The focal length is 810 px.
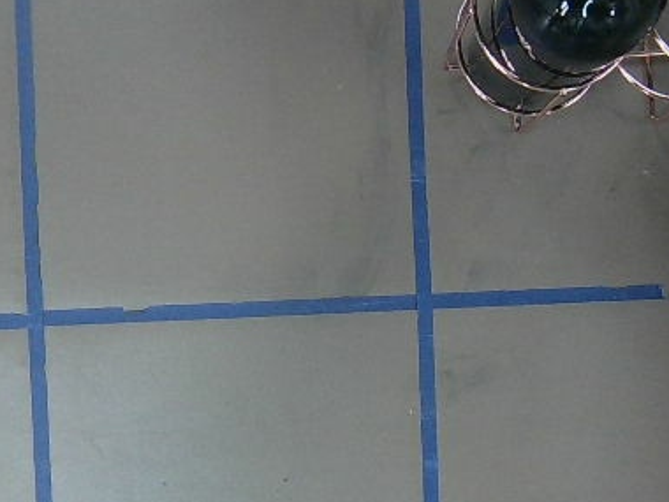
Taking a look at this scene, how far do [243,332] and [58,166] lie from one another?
0.506 ft

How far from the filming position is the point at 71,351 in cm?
52.0

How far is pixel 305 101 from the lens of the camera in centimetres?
52.3

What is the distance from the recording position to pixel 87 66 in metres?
0.528

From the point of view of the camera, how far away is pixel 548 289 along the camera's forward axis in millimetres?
514

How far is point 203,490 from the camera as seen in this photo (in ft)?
1.685

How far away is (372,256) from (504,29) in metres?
0.173

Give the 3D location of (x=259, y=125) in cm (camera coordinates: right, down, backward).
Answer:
(-4.7, -7.8, -52.3)

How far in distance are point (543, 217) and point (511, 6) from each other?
0.584 ft

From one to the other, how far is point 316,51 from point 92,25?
140 millimetres

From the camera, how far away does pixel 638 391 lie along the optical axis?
50.9 cm

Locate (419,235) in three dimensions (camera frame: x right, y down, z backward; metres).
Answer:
(0.054, -0.010, -0.518)

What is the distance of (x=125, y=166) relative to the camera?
52.4cm

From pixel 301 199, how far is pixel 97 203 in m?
0.127

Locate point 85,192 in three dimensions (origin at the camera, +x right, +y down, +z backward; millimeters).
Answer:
(-155, -36, -524)

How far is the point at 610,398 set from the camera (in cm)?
51.0

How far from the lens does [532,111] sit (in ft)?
1.577

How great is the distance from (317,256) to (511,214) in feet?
0.415
